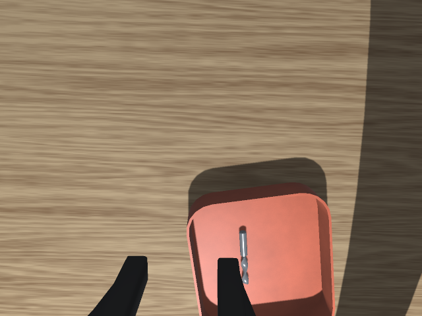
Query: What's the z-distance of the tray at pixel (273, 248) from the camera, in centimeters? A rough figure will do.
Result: 41 cm
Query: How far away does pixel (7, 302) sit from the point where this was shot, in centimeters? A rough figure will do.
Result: 43 cm
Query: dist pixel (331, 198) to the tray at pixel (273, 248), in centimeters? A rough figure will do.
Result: 10 cm
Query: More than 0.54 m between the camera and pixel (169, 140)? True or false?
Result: false
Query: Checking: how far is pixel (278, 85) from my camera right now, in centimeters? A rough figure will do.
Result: 37 cm
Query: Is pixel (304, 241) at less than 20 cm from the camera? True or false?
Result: false
